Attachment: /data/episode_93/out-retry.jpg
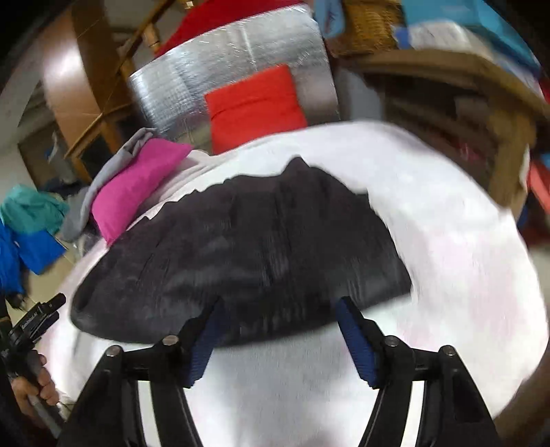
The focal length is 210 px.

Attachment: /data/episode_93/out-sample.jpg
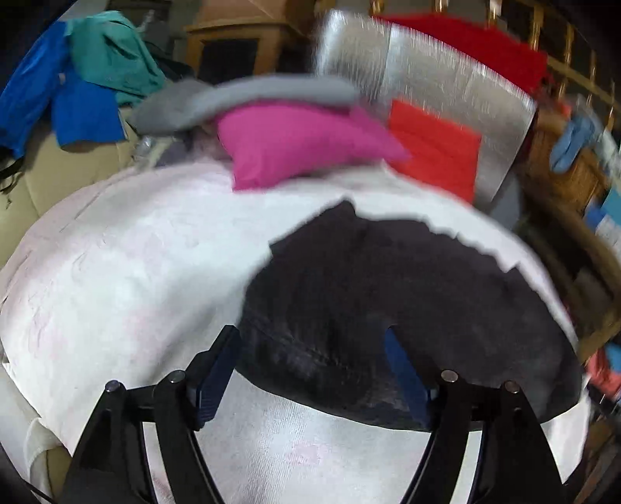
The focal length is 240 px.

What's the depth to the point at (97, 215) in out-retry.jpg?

472 millimetres

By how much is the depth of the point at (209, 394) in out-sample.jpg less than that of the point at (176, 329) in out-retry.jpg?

104 millimetres

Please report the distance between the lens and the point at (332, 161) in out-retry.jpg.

402 millimetres

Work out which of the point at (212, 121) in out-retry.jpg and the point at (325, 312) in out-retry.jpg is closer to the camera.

the point at (325, 312) in out-retry.jpg

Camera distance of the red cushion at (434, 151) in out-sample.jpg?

709 millimetres

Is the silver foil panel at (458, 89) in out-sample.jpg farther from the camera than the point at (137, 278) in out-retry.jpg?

yes

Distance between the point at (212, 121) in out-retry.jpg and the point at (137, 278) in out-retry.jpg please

825 millimetres

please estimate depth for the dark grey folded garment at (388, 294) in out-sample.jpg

199 millimetres

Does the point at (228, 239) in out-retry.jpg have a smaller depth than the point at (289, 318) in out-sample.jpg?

no

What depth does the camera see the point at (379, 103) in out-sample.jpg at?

790 millimetres

